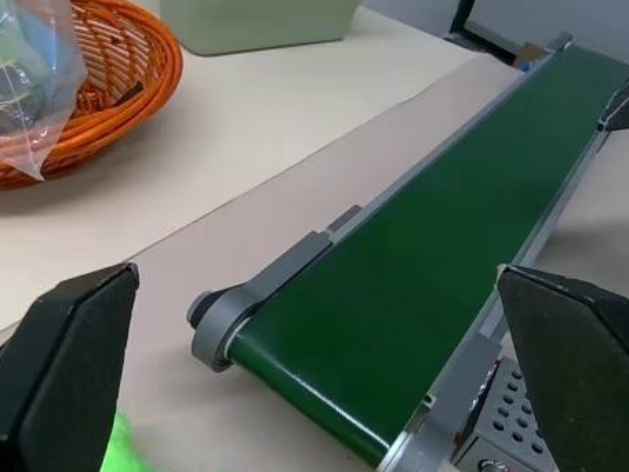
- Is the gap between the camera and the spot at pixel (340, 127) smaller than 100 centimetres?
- yep
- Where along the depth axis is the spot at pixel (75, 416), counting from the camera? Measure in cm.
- 6.8 centimetres
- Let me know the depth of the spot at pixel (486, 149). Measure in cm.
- 42.3 centimetres
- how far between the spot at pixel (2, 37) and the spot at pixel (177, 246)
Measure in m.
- 0.164 metres
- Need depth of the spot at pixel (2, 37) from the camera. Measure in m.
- 0.306 metres
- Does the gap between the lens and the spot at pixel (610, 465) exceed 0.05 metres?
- yep
